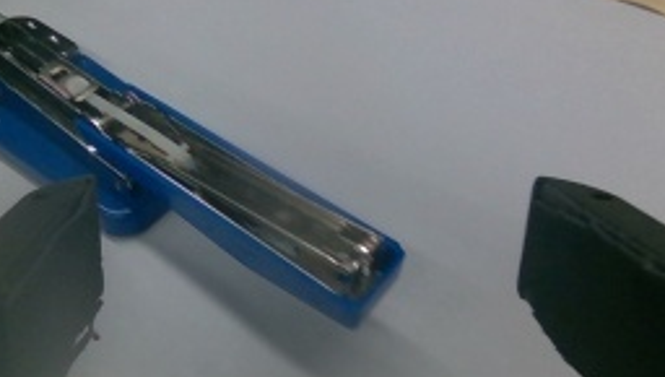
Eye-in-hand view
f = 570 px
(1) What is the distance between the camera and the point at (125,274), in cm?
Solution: ~17.9 cm
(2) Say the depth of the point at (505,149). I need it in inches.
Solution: ~9.0 in
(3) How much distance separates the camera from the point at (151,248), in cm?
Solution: ~18.6 cm
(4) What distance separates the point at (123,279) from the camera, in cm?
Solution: ~17.8 cm
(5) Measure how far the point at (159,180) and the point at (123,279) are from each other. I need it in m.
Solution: ~0.036 m
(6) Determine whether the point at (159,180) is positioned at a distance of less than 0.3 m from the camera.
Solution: yes
